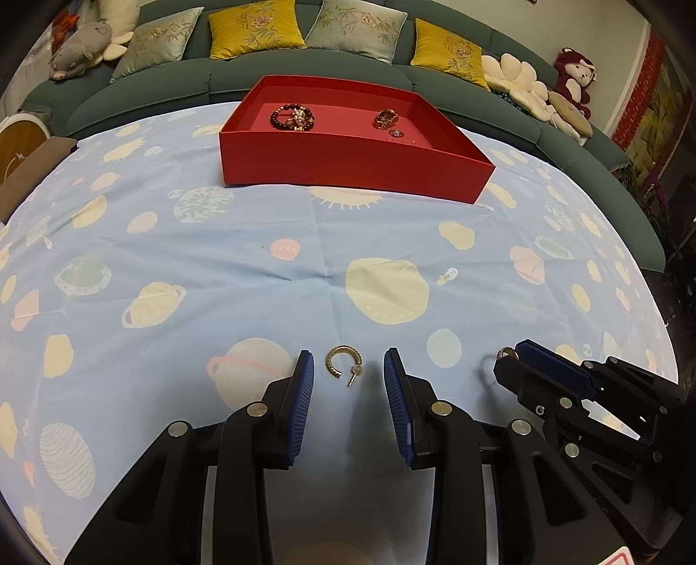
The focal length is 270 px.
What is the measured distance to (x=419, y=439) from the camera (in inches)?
2.66

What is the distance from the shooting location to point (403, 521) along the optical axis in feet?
0.299

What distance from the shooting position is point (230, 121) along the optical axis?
6.83 inches

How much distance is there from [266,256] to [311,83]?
0.316 m

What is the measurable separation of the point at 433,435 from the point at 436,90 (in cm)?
109.2

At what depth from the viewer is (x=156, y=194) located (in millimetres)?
181

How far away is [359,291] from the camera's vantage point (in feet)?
0.525

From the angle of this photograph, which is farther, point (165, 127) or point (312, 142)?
point (165, 127)

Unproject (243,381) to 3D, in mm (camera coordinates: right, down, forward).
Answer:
(-51, 43, 119)

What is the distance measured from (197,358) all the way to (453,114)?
107.4cm

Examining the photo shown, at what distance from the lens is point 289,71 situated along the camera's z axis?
0.642m

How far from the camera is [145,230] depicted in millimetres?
158

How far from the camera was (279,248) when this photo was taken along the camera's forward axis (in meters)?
0.168

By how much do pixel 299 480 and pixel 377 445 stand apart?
0.040 metres

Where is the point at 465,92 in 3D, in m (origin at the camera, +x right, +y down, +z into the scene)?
(0.462, -0.799, 0.786)

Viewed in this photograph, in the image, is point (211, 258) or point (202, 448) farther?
point (211, 258)

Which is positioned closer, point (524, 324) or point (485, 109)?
point (524, 324)

